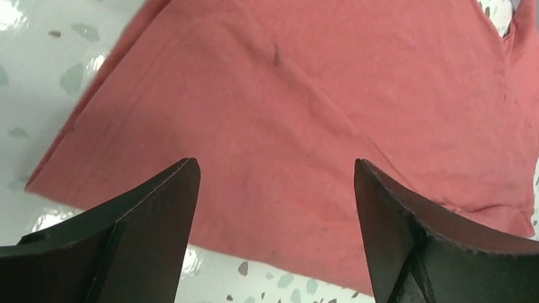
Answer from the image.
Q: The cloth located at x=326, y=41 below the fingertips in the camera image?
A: no
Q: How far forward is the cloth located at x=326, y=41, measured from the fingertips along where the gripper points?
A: around 0.150 meters
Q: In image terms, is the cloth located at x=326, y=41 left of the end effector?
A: no
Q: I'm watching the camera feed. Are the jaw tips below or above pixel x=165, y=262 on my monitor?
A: above
